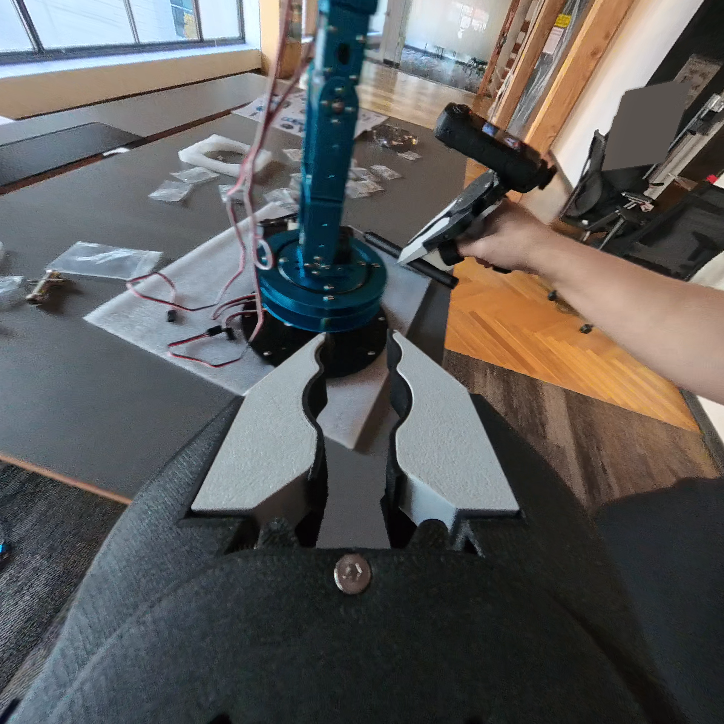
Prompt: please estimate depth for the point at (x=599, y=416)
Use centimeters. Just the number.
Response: 177.4

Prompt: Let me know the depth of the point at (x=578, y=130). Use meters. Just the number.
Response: 4.598

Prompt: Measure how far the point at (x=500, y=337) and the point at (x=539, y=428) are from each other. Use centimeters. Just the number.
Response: 67.4

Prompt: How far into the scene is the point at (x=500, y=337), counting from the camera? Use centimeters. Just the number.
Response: 204.8

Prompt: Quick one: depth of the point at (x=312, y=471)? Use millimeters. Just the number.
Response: 72

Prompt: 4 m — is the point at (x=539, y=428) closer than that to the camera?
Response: Yes.

